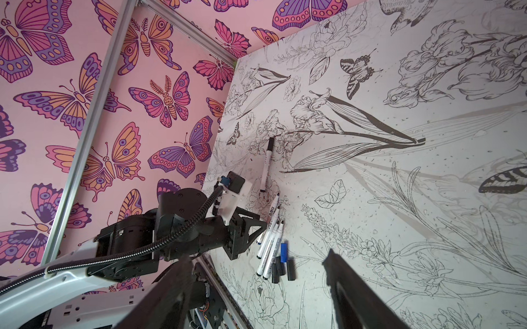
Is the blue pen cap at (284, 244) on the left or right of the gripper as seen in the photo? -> right
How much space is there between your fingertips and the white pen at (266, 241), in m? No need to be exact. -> 0.35
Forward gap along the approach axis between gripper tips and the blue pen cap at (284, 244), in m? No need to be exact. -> 0.21
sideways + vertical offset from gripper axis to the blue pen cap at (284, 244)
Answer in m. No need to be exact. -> right 0.06, down 0.24
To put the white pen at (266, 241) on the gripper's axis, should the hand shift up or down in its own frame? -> down
